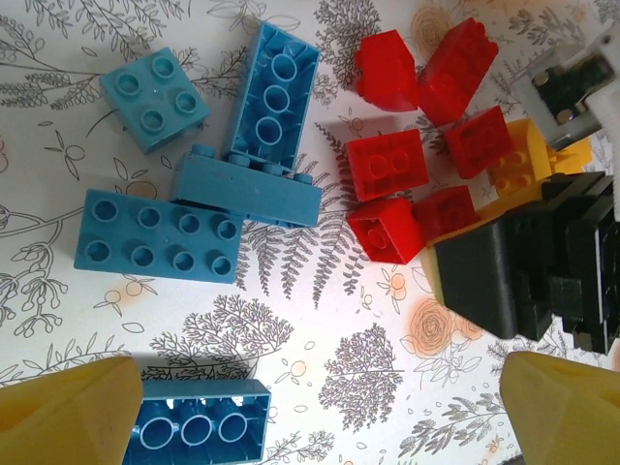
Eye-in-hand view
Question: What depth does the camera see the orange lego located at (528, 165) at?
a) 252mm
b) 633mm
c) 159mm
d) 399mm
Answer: a) 252mm

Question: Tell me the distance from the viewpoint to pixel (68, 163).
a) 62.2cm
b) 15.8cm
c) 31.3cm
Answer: b) 15.8cm

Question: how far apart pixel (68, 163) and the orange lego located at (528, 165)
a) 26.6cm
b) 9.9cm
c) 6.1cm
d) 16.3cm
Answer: a) 26.6cm

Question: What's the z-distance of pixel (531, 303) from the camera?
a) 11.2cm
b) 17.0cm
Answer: b) 17.0cm

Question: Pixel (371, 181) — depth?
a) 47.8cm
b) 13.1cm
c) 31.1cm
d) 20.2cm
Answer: d) 20.2cm

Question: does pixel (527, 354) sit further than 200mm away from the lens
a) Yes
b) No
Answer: b) No

